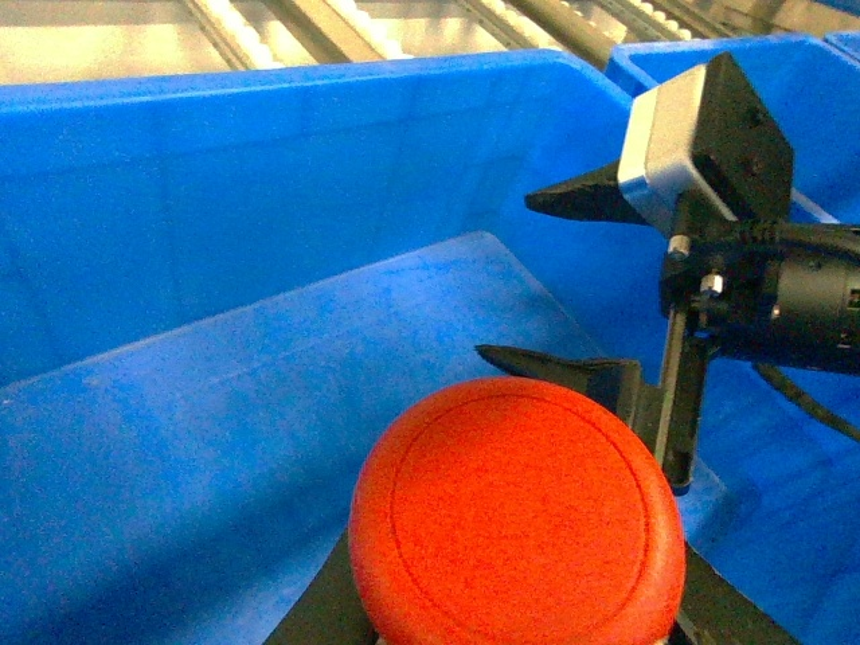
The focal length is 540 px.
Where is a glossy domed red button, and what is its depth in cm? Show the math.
Location: (518, 518)
Opposite edges: (351, 510), (677, 510)
Span in the image = 677 - 351 = 326 px
Physical span ≈ 3.9 cm
Distance = focal length · physical span / span in the image = 540 · 3.9 / 326 = 6.5 cm
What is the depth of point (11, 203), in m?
0.22
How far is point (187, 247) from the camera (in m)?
0.29
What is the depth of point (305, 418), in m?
0.34
